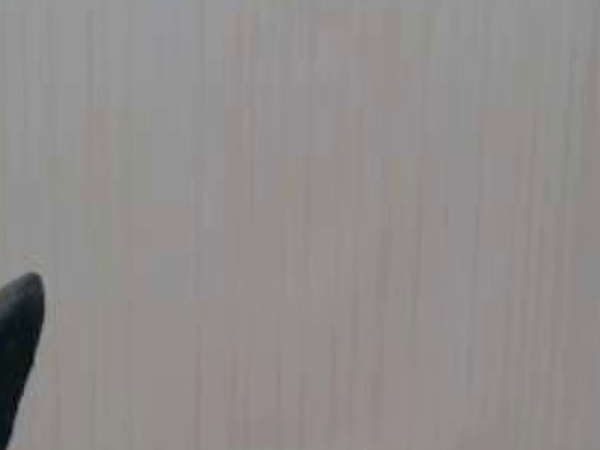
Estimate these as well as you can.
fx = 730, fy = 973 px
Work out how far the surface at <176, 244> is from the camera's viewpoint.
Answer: 91.5 centimetres
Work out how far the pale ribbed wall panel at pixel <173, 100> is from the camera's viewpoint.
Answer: 89.1 centimetres
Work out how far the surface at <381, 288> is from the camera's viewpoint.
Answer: 90.9 centimetres
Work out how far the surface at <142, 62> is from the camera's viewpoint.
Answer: 88.6 centimetres
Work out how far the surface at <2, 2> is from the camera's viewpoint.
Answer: 88.3 centimetres
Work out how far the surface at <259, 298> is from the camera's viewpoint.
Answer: 92.0 centimetres
